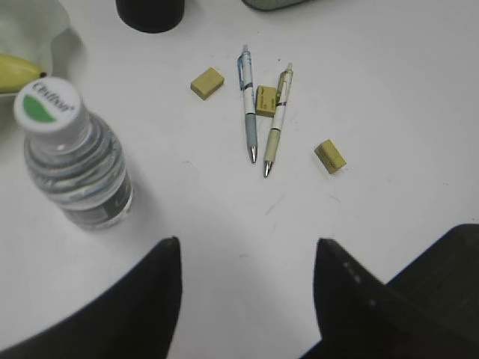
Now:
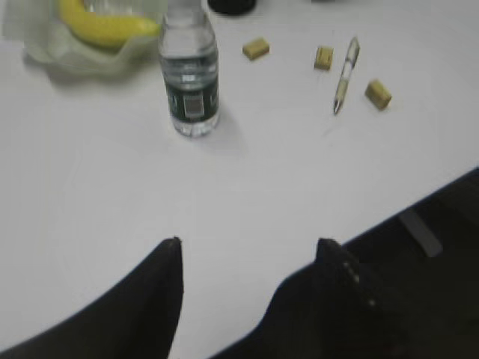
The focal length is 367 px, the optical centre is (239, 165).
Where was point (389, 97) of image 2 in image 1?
[343, 164]
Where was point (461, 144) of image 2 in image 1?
[413, 219]
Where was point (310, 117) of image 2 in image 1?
[250, 186]
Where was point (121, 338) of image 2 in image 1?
on the gripper
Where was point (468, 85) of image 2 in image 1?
[425, 137]
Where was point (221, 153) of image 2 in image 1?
[137, 249]
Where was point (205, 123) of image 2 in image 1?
[111, 219]
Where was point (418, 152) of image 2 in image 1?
[368, 233]
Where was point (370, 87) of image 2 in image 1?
[322, 148]
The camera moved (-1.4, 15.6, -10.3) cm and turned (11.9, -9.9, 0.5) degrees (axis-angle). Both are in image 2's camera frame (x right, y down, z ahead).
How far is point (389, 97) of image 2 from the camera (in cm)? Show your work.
Match in image 1: (343, 164)
Lens distortion: small
Without the rotation = (343, 164) rotated by (-11.9, 9.9, -0.5) degrees = (420, 243)
Parallax in y = 243 - 97 = 146 px
Pixels from centre = 243 - 165 = 78 px
Depth = (focal length * move down - pixels from centre * move ahead) / parallax = (367 * 15.6 - 78 * (-10.3)) / 146 = (5725.2 - (-803.4)) / 146 = 6528.6 / 146 = 44.7 cm
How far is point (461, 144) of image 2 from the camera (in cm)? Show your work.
Match in image 1: (413, 219)
Lens distortion: small
Without the rotation = (413, 219) rotated by (-11.9, 9.9, -0.5) degrees = (513, 310)
Parallax in y = 310 - 144 = 166 px
Pixels from centre = 310 - 165 = 145 px
Depth = (focal length * move down - pixels from centre * move ahead) / parallax = (367 * 15.6 - 145 * (-10.3)) / 166 = (5725.2 - (-1493.5)) / 166 = 7218.7 / 166 = 43.5 cm
